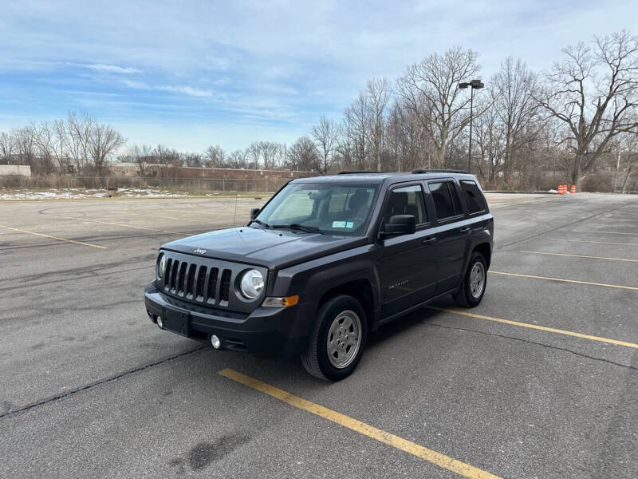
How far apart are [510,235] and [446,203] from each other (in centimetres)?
1034

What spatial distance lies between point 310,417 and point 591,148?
78.4 m

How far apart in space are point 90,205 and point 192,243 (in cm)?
2823

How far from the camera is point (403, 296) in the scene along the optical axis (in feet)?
15.0

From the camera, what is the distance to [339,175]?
5.54m

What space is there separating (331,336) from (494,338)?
7.40ft

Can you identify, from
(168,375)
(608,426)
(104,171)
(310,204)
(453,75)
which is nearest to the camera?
(608,426)

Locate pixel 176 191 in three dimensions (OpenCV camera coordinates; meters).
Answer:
(-16.82, -5.70, 51.84)

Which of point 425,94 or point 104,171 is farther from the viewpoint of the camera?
point 104,171

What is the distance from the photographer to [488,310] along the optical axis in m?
6.07

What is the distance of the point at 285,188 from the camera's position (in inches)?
214

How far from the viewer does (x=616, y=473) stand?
8.69 feet

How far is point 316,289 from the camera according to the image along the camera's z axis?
3543 mm

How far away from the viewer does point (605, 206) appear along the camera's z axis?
29.5 meters

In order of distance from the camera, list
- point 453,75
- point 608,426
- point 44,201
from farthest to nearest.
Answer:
point 453,75, point 44,201, point 608,426

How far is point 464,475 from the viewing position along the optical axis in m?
2.65

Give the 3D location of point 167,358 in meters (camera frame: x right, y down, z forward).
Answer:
(-1.52, 1.18, 4.39)

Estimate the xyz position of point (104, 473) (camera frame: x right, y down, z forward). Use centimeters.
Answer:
(-131, 142, 267)

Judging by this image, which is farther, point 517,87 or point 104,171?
point 104,171

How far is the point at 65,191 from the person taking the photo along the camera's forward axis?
4516 cm

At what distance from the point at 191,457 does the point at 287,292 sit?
4.16ft

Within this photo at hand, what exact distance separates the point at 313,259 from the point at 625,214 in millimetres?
25322

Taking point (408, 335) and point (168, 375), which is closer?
point (168, 375)
